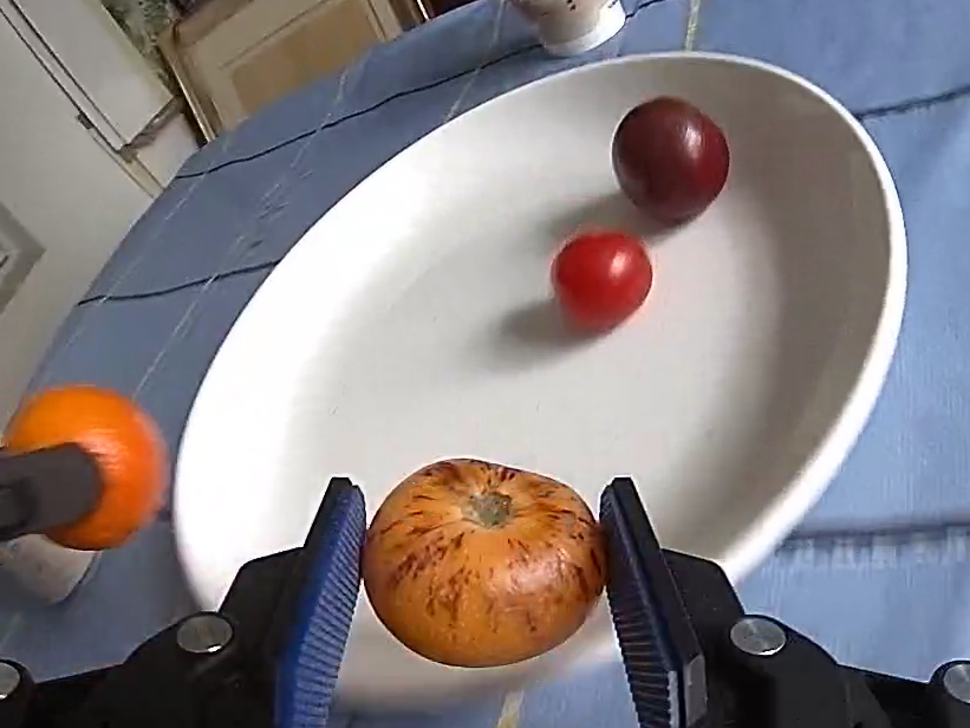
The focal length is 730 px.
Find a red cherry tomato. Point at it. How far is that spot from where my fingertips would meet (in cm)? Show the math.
Where the fingertips would meet: pixel (491, 514), depth ≈ 12.9 cm
Red cherry tomato: pixel (600, 273), depth ≈ 21.3 cm
Forward = object depth - fingertip depth = 21.3 - 12.9 = 8.4 cm
Right of the fingertips ≈ 3.3 cm
Down from the fingertips ≈ -4.8 cm
Distance = √(forward² + right² + down²) = √(8.4² + 3.3² + (-4.8)²) = 10.2 cm
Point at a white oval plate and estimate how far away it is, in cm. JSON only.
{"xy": [410, 337], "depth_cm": 28.5}
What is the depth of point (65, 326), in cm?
56.8
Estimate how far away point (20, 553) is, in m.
0.279
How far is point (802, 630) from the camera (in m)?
0.141
